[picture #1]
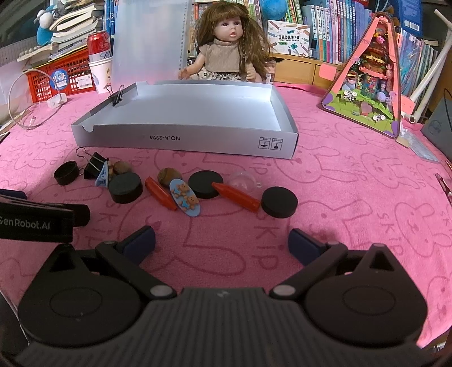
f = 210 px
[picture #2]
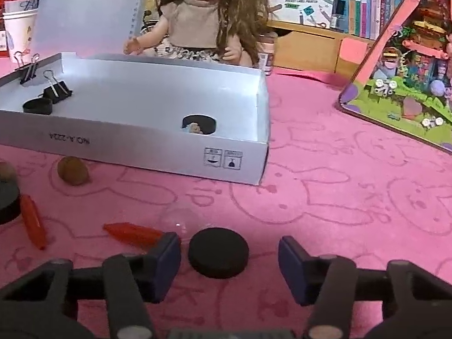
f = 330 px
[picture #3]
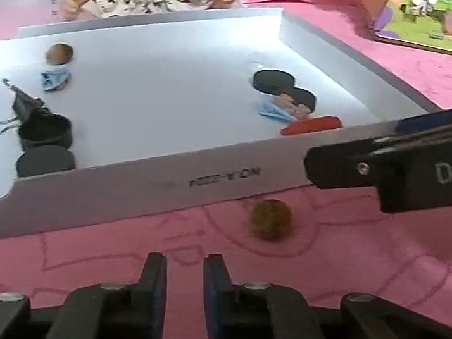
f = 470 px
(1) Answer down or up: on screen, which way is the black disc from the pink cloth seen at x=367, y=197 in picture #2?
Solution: Down.
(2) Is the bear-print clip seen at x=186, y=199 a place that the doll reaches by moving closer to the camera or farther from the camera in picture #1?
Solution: Closer.
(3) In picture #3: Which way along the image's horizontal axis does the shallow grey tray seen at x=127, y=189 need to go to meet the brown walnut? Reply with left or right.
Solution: Right.
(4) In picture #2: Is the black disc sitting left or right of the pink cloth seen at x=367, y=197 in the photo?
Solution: Left.
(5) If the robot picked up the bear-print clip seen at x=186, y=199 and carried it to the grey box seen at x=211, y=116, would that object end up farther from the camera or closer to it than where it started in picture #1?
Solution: Farther.
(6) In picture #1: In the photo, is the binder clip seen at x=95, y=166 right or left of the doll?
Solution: Left.
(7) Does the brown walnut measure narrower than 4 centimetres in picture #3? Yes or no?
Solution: Yes.
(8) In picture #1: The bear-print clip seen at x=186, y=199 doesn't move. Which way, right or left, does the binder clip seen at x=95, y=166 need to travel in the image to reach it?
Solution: Right.
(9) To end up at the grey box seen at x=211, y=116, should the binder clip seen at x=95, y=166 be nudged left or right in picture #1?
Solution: Right.
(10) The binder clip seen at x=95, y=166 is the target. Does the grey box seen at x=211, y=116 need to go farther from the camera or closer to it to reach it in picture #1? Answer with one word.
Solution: Closer.
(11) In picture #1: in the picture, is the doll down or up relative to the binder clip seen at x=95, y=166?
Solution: Up.
